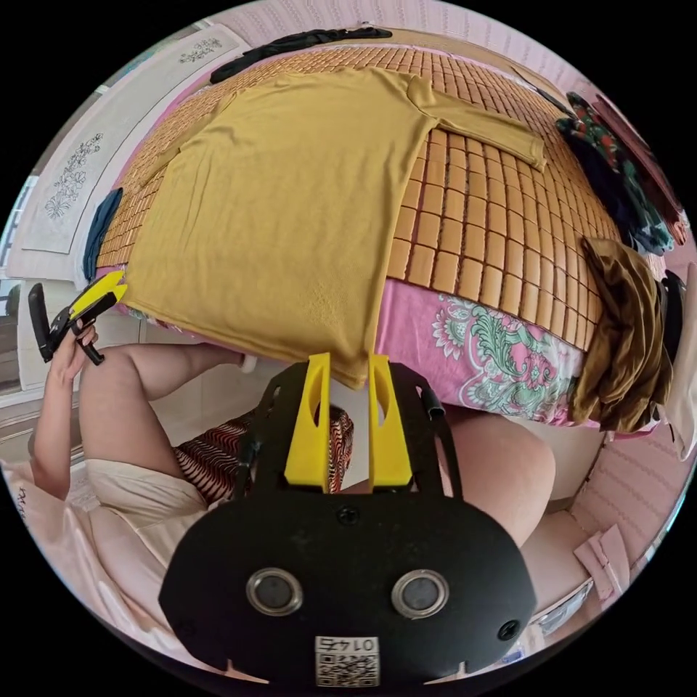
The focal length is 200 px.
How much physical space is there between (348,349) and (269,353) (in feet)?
0.312

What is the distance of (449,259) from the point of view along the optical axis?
0.181 meters

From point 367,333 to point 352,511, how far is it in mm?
162

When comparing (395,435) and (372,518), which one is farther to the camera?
(395,435)

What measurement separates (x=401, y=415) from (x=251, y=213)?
0.932 ft

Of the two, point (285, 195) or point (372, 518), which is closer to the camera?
point (372, 518)

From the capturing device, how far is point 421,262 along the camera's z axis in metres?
0.186

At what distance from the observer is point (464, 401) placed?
212 millimetres

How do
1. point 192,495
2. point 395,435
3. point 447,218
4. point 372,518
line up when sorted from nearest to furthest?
point 372,518 → point 395,435 → point 447,218 → point 192,495

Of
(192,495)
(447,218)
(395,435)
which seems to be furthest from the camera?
(192,495)

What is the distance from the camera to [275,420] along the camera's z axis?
77 millimetres

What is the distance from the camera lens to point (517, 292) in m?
0.171

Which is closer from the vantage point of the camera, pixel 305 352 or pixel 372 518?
pixel 372 518

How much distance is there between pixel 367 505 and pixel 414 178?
292 mm

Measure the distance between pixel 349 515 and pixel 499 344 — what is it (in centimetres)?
22.1

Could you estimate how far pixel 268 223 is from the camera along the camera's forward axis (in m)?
0.204

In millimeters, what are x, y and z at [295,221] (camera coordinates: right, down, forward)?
(-62, -154, 199)

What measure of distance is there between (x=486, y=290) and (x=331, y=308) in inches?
6.40

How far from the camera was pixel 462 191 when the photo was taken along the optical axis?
171 millimetres

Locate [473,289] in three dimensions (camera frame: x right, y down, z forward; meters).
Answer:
(0.126, -0.068, 0.180)

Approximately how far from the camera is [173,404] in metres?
0.932

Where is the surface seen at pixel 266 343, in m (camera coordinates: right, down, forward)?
(-0.097, -0.016, 0.227)

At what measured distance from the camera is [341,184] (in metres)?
0.190
